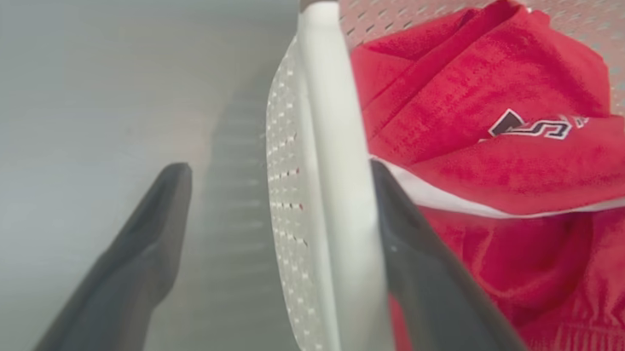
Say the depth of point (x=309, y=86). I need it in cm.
Around 8.9 centimetres.
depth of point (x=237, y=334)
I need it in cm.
It's about 25.4 centimetres away.
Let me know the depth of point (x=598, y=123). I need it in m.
Approximately 0.190 metres.
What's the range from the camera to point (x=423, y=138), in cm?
Point (x=423, y=138) sits about 20.0 centimetres away.
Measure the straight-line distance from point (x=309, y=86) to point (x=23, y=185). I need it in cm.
Approximately 20.6 centimetres.
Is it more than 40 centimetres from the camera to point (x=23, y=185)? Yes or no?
No
